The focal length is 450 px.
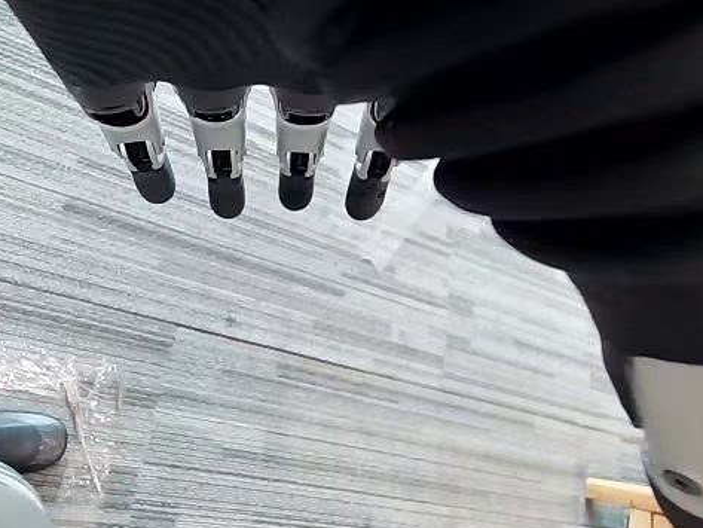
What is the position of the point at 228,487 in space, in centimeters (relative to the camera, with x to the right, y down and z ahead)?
(-17.4, 30.9, 61.6)

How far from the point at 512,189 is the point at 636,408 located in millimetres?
65

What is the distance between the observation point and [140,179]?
0.515 feet

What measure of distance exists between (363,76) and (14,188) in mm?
648

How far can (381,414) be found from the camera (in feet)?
2.500

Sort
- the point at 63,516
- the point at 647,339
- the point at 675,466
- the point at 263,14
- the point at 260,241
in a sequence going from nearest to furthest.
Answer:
the point at 263,14 → the point at 647,339 → the point at 675,466 → the point at 63,516 → the point at 260,241

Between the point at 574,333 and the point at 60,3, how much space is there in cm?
114.6

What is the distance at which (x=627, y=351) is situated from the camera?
0.296ft

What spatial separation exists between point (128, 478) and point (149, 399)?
9.7cm

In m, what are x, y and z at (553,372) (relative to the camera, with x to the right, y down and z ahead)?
(0.423, 0.230, 0.996)

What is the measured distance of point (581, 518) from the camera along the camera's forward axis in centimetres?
95.9

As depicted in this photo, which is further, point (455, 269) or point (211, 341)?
point (455, 269)

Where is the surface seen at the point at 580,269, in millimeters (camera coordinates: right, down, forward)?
(37, 1, 76)

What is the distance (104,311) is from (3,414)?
15.5 cm

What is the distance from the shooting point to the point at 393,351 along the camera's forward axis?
79.5 centimetres

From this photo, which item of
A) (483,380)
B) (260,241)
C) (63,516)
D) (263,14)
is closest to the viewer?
(263,14)

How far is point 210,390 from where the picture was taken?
0.624 metres

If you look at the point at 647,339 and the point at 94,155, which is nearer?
the point at 647,339

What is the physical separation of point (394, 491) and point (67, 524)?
47.3 centimetres

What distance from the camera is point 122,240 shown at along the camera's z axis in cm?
59.4

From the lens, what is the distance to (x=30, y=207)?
0.543 meters

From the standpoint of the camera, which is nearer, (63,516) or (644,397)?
(644,397)

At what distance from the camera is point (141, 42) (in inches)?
2.81
